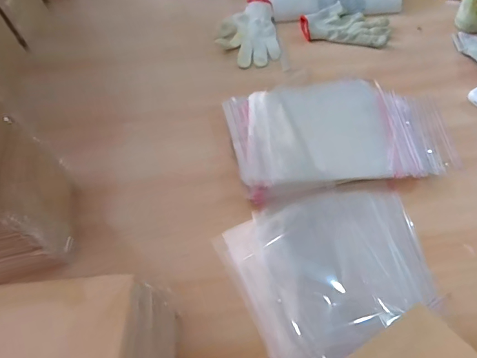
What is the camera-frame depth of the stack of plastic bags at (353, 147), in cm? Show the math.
Edges: (234, 151), (442, 120)
Actual span across the view ≈ 35.6 cm
Span in the image = √((442 − 234)² + (151 − 120)²) = 210 px
Focal length ≈ 370 px
Distance = focal length × actual span ÷ span in the image = 370 × 35.6 ÷ 210 = 62.7 cm
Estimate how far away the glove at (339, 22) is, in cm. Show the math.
Edges: (299, 19), (390, 28)
Actual span across the view ≈ 19.7 cm
Span in the image = √((390 − 299)² + (28 − 19)²) = 91 px
Distance = focal length × actual span ÷ span in the image = 370 × 19.7 ÷ 91 = 80.1 cm
